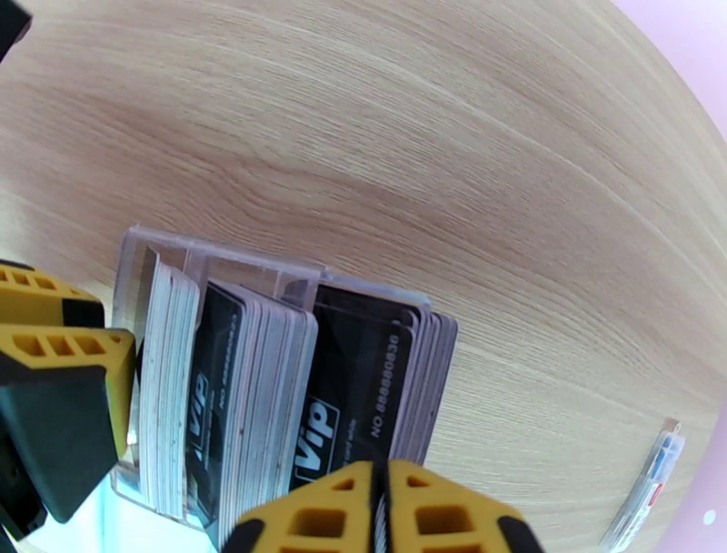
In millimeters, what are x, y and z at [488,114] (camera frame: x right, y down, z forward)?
(59, -89, 179)

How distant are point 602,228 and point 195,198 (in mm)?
225

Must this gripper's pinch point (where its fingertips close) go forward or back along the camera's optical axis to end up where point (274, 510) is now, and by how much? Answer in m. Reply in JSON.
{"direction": "back", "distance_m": 0.026}

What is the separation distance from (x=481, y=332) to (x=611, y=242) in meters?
0.11

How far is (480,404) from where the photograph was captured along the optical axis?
188 millimetres

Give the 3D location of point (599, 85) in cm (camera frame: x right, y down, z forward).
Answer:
(15.4, -13.7, 19.8)

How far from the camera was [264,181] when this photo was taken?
0.16 m

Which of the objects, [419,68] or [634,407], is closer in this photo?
[419,68]

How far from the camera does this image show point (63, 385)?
6.3cm

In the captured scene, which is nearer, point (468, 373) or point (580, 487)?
point (468, 373)

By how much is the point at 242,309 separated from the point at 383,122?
11.6 centimetres

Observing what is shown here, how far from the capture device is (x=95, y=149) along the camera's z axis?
134mm

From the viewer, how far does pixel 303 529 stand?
68mm

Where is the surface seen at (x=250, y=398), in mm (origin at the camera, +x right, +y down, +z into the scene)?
(-33, 30, 95)

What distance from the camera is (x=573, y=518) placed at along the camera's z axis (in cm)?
22.1

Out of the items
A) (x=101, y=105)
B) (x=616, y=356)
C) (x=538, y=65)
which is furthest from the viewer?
(x=616, y=356)

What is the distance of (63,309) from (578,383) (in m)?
0.26

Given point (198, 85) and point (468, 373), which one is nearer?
point (198, 85)

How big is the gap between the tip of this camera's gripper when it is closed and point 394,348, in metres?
0.03

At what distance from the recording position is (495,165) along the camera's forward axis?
7.15 inches

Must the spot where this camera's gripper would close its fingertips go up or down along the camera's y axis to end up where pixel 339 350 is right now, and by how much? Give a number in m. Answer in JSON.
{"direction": "up", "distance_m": 0.032}

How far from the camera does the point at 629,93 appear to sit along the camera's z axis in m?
0.21

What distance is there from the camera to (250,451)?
9.6cm

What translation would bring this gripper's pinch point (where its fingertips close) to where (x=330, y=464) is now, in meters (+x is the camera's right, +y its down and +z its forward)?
(-0.015, 0.001, 0.008)

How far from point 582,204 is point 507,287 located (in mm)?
74

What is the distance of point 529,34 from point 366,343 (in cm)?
21.6

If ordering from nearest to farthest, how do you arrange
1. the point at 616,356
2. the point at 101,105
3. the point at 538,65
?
the point at 101,105, the point at 538,65, the point at 616,356
